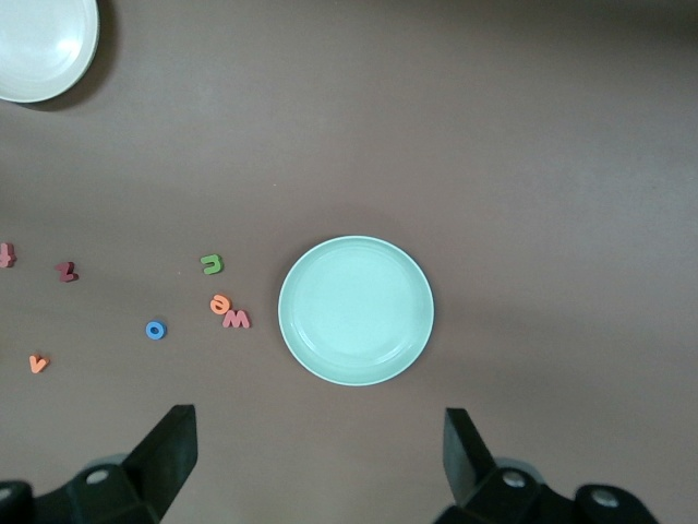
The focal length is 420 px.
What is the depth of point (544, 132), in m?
0.522
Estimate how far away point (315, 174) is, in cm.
53.9
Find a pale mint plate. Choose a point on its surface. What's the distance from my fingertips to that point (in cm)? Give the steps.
Where the fingertips would meet: at (323, 417), depth: about 16.4 cm
Pale mint plate: at (354, 300), depth: about 55.9 cm
Ahead = object depth - fingertip depth = 55.9 - 16.4 = 39.5 cm
Right of the fingertips: about 1.5 cm
Down from the fingertips: about -1.1 cm
Straight-line distance = sqrt(ahead^2 + right^2 + down^2) = sqrt(39.5^2 + 1.5^2 + (-1.1)^2) = 39.5 cm
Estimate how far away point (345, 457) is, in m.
0.602
